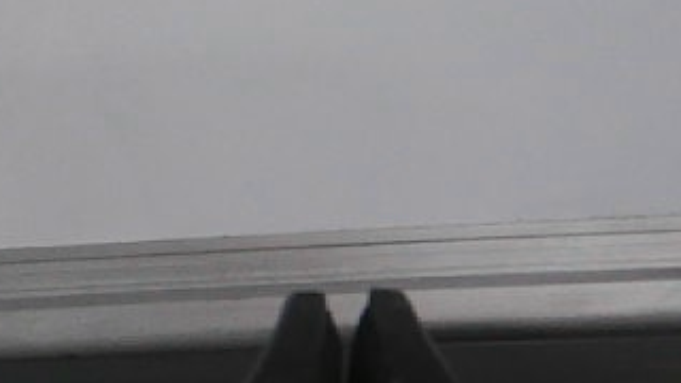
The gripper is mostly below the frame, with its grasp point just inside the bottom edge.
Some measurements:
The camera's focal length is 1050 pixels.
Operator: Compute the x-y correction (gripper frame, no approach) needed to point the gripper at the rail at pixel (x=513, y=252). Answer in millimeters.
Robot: 33 mm right, then 29 mm down
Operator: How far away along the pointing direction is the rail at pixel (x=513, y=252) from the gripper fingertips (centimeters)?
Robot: 7 cm
